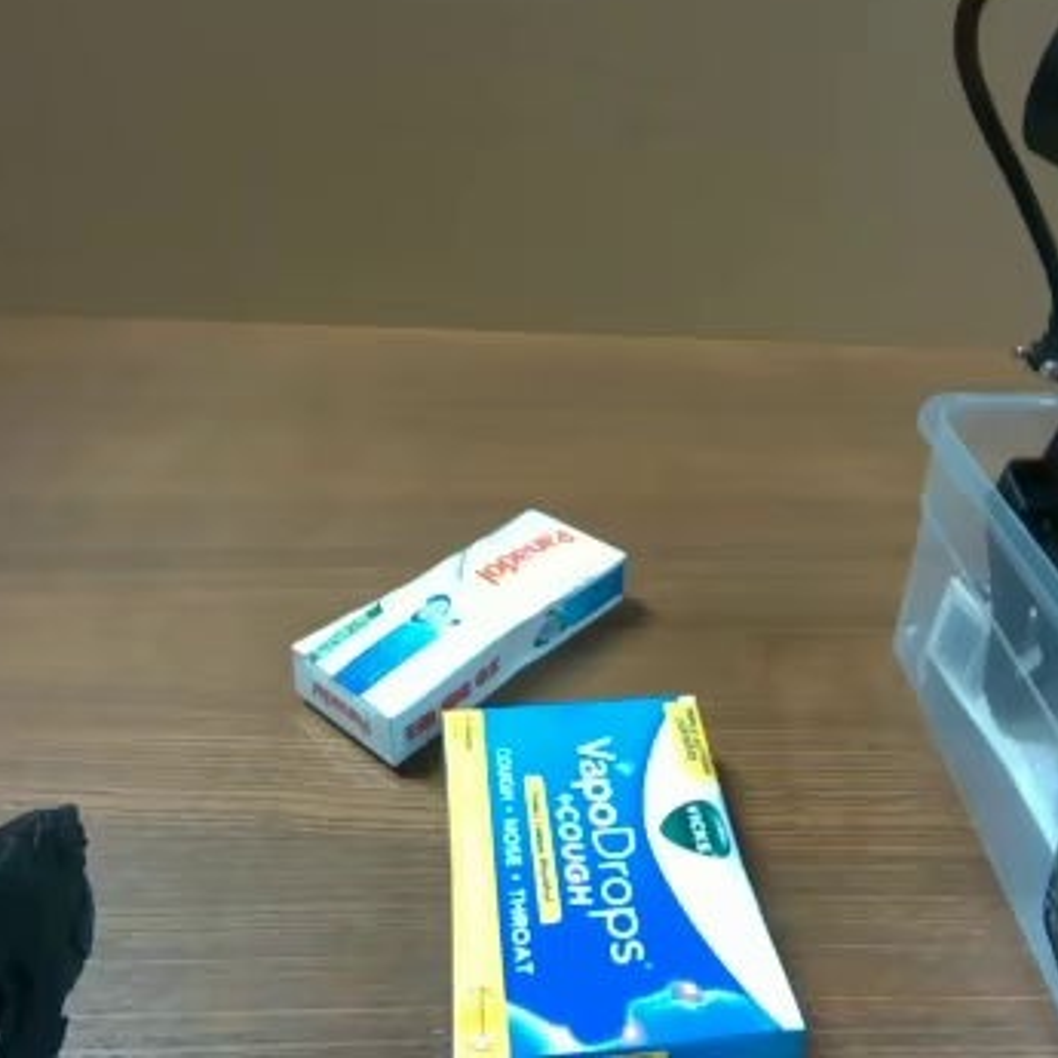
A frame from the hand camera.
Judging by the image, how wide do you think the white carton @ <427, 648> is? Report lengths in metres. 0.046 m
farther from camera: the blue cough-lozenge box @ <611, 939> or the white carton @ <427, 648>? The white carton
